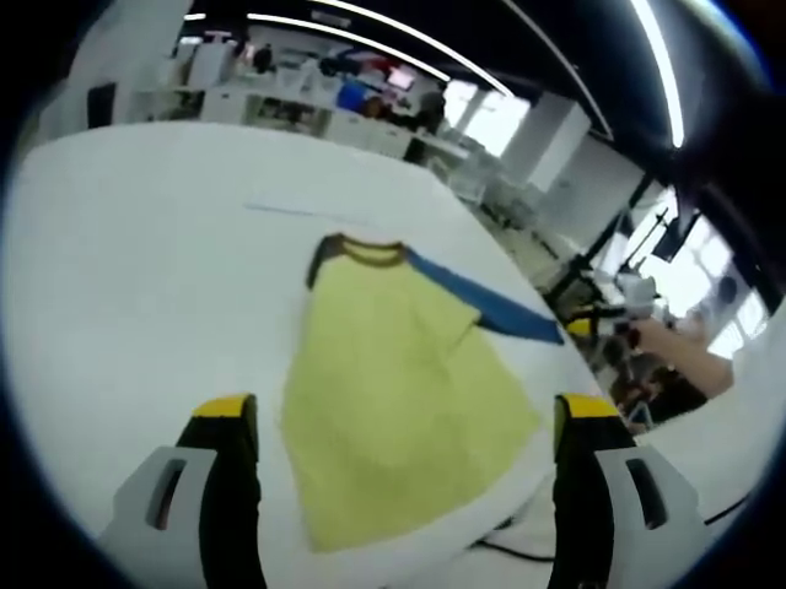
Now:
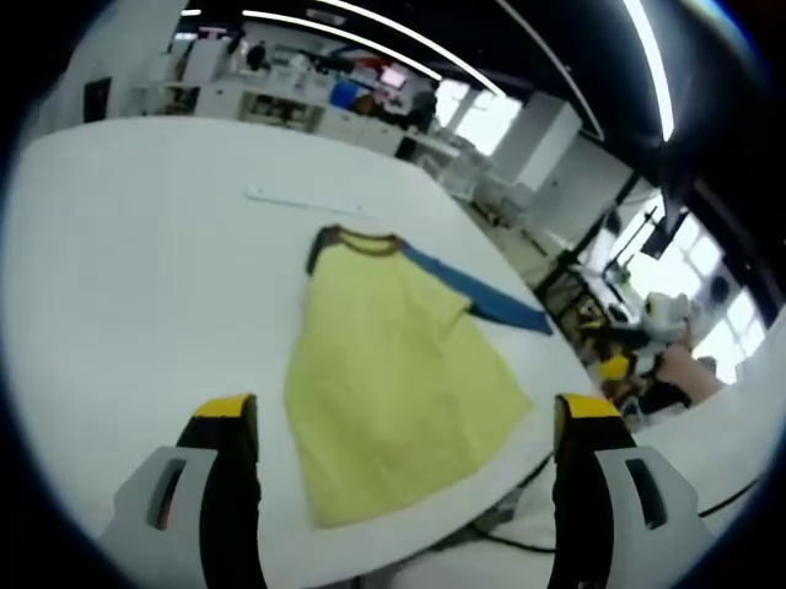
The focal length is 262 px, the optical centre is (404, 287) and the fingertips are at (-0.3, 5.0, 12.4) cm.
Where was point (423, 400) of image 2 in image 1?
[427, 420]
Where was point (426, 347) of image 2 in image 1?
[432, 362]
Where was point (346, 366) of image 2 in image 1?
[347, 385]
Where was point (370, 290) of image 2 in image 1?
[374, 303]
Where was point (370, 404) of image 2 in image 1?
[371, 424]
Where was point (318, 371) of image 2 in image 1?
[317, 390]
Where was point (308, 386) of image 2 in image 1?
[306, 405]
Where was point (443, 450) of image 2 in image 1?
[447, 472]
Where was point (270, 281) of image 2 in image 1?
[269, 294]
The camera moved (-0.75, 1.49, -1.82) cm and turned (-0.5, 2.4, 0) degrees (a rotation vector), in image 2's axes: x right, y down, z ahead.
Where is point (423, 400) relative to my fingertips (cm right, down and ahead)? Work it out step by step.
In image 1: (427, 420)
Lens distortion: too large to triangulate
Depth ≈ 28.1 cm
Right of the camera ≈ 2.2 cm
Down from the camera ≈ 13.0 cm
Offset = (right, down, depth) - fingertips = (2.2, 13.0, 28.1) - (-0.3, 5.0, 12.4) = (2.5, 8.0, 15.7) cm
Is that point where the fingertips would close? no
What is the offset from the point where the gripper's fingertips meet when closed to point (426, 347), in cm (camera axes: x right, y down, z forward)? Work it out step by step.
In image 1: (432, 362)
Lens distortion: too large to triangulate
Depth ≈ 34.7 cm
Right of the camera ≈ 3.1 cm
Down from the camera ≈ 8.2 cm
Offset = (right, down, depth) - fingertips = (3.1, 8.2, 34.7) - (-0.3, 5.0, 12.4) = (3.4, 3.2, 22.3) cm
Is that point where the fingertips would close? no
